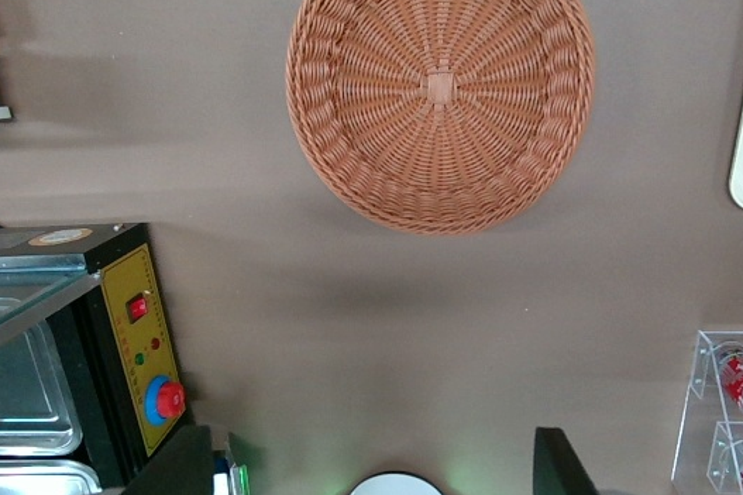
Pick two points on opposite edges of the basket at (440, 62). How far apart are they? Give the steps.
Physical span ≈ 28.9 cm
Opposite edges: (286, 74), (592, 74)
Span in pixels = 592 − 286 = 306 px
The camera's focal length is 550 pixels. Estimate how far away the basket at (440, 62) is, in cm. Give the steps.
Distance = focal length × physical span ÷ span in pixels = 550 × 28.9 ÷ 306 = 51.9 cm
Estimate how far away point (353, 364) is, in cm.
69.0
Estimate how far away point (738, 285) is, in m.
0.623
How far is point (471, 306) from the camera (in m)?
0.653
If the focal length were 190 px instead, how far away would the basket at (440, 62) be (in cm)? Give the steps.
Distance = focal length × physical span ÷ span in pixels = 190 × 28.9 ÷ 306 = 17.9 cm
